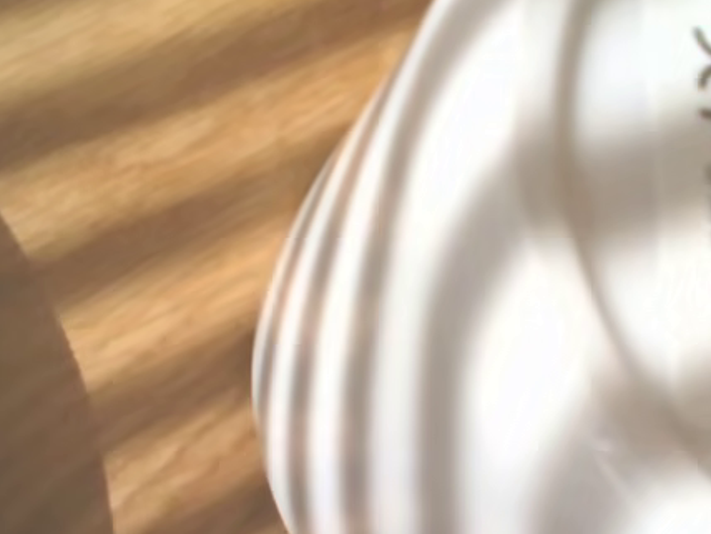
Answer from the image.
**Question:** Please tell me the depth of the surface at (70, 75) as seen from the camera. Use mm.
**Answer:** 160 millimeters.

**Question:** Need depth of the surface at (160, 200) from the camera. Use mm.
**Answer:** 159 millimeters from the camera.

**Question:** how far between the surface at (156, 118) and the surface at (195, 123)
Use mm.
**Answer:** Best guess: 6 millimeters.

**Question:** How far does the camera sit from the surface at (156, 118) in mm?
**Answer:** About 161 millimeters.

